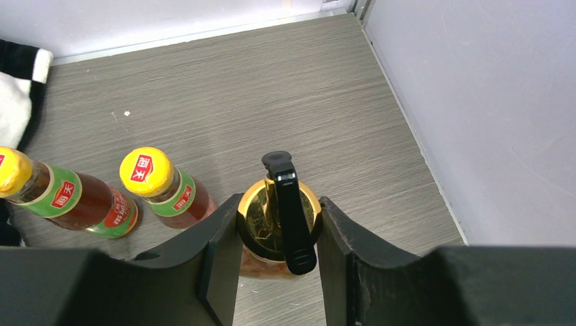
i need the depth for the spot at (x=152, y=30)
45.5cm.
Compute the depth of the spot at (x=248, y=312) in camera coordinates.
34.0cm.
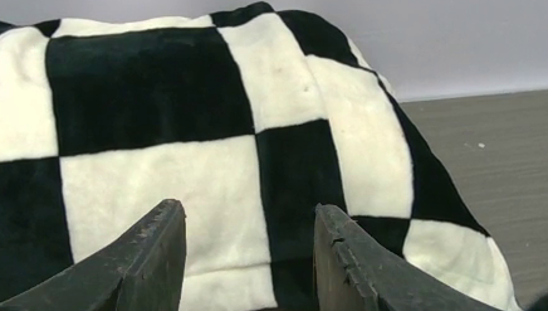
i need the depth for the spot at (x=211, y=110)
41.8cm.
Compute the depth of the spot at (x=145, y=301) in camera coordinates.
9.4cm.
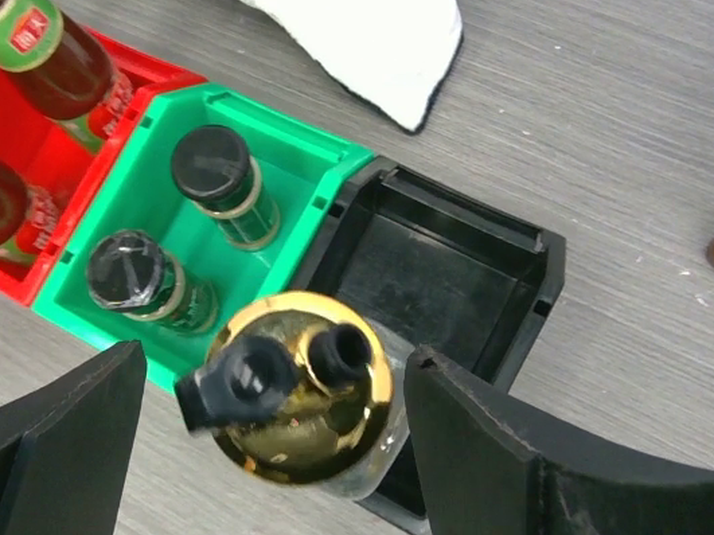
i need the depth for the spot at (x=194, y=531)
34.5cm.
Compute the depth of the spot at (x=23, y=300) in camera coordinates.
29.7cm.
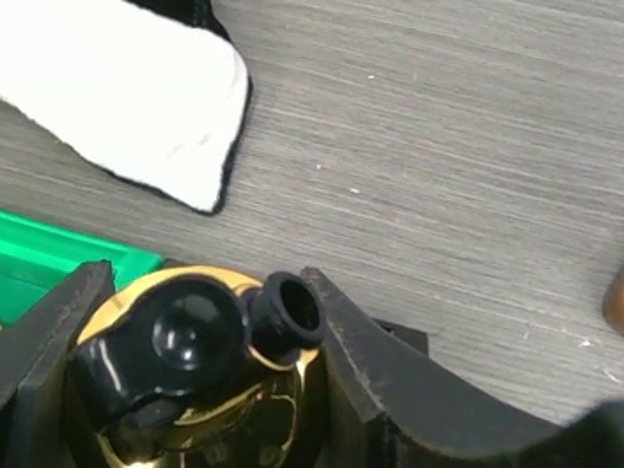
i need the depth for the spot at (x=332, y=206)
38.6cm.
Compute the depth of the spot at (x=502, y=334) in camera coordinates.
37.2cm.
